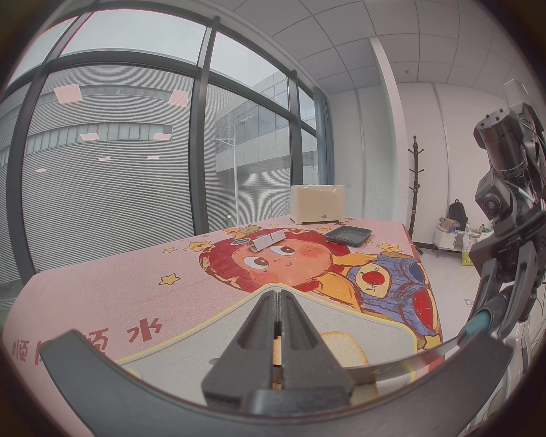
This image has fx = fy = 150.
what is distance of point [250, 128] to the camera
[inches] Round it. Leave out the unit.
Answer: 57
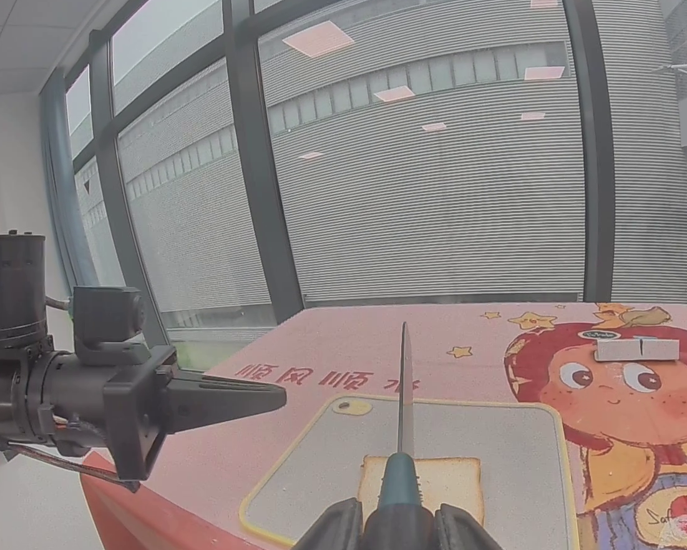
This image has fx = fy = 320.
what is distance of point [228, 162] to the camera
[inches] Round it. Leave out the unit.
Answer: 65
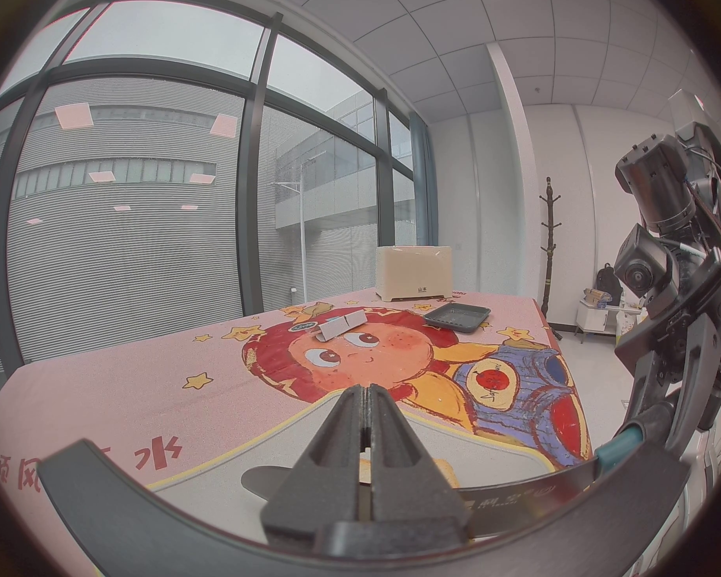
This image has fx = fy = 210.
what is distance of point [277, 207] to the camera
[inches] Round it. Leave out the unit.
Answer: 46
